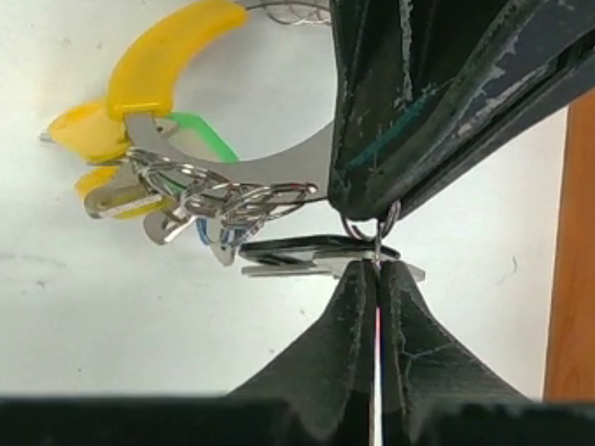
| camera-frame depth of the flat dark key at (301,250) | 16.7 cm |
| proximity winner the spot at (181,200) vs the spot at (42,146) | the spot at (181,200) |
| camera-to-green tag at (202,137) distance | 23.8 cm |
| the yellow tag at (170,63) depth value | 22.6 cm |
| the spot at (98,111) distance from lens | 22.2 cm |
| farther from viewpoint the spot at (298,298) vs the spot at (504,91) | the spot at (298,298) |
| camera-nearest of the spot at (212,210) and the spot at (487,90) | the spot at (487,90) |
